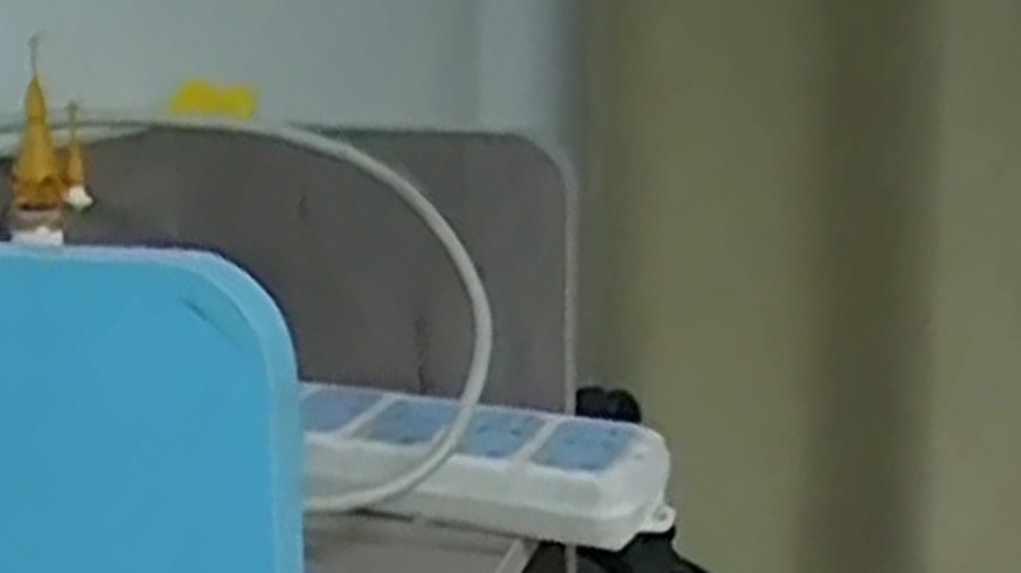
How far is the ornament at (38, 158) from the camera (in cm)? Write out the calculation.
Edges: (40, 32), (27, 244)
Physical size ≈ 7.0 cm
Size in the image = sqrt((40 - 27)^2 + (244 - 32)^2) = 212 px
Focal length ≈ 1450 px
Depth = focal length * physical size / size in the image = 1450 * 7.0 / 212 = 47.9 cm
